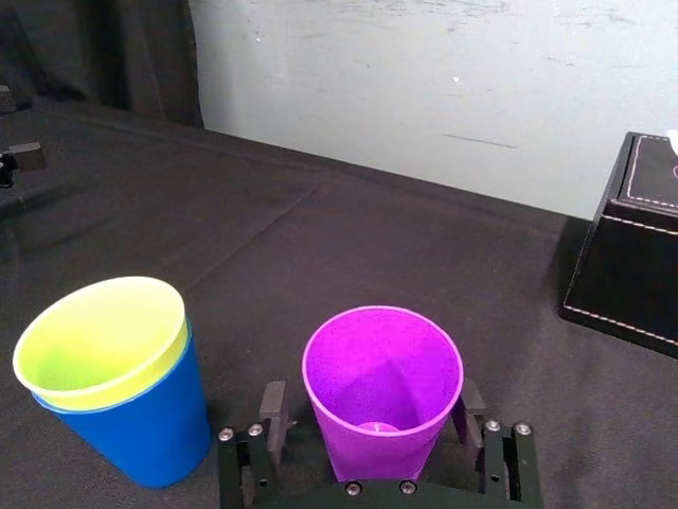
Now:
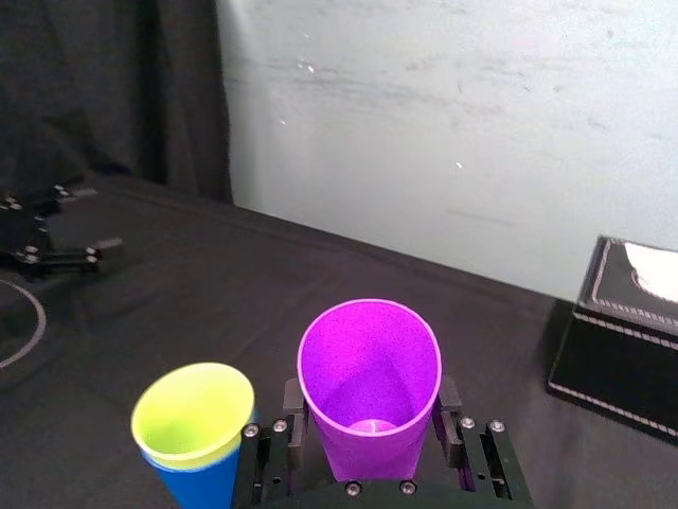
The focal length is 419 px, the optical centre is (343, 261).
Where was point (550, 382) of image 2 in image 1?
[565, 305]
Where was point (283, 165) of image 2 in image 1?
[260, 91]
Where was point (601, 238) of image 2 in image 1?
[630, 134]
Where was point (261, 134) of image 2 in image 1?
[234, 54]
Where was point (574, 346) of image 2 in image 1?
[599, 257]
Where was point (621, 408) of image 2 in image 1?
[652, 333]
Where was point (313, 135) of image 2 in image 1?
[291, 52]
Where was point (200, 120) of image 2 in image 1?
[161, 34]
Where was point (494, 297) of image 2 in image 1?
[496, 216]
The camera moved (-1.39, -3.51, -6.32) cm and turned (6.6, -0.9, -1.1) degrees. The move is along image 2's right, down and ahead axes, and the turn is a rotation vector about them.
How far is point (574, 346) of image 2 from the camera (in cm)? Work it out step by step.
In image 1: (599, 257)
Lens distortion: small
Without the rotation = (599, 257) rotated by (-6.6, 0.9, 1.1) degrees = (609, 311)
Parallax in x = 609 - 574 = 35 px
Pixels from centre = 609 - 343 = 266 px
Depth = (focal length * move right - pixels from centre * move ahead) / parallax = (419 * (-1.39) - 266 * (-6.32)) / 35 = (-582.41 - (-1681.12)) / 35 = 1098.71 / 35 = 31.4 cm
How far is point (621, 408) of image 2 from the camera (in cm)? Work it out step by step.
In image 1: (652, 333)
Lens distortion: small
Without the rotation = (652, 333) rotated by (-6.6, 0.9, 1.1) degrees = (669, 391)
Parallax in x = 669 - 621 = 48 px
Pixels from centre = 669 - 343 = 326 px
Depth = (focal length * move right - pixels from centre * move ahead) / parallax = (419 * (-1.39) - 326 * (-6.32)) / 48 = (-582.41 - (-2060.32)) / 48 = 1477.91 / 48 = 30.8 cm
